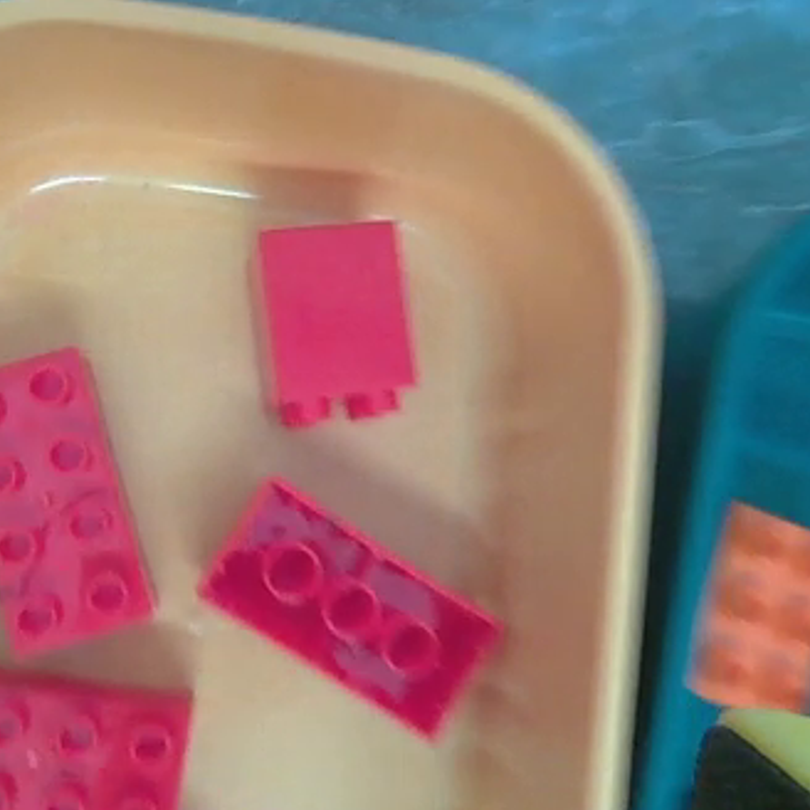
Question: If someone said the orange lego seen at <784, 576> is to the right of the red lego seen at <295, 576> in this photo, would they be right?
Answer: yes

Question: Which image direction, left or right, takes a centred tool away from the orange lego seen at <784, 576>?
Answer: left

